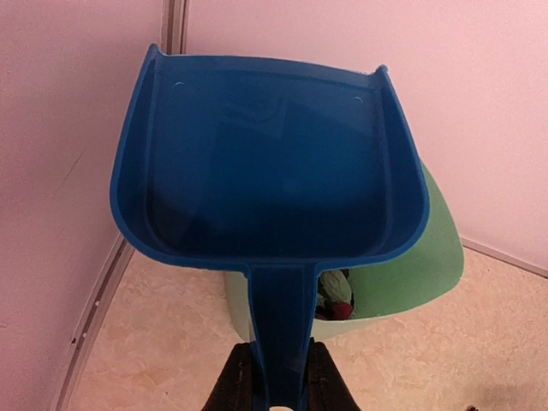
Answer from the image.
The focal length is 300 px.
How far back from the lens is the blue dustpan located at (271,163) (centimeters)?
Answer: Close to 12.5 centimeters.
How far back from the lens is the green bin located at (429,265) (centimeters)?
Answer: Close to 27.7 centimeters.
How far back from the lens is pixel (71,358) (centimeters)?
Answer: Close to 33.3 centimeters.
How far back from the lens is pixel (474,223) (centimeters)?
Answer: Close to 58.6 centimeters.
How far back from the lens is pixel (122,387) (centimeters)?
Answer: Close to 32.4 centimeters.
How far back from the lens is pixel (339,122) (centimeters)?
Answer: Close to 13.6 centimeters.
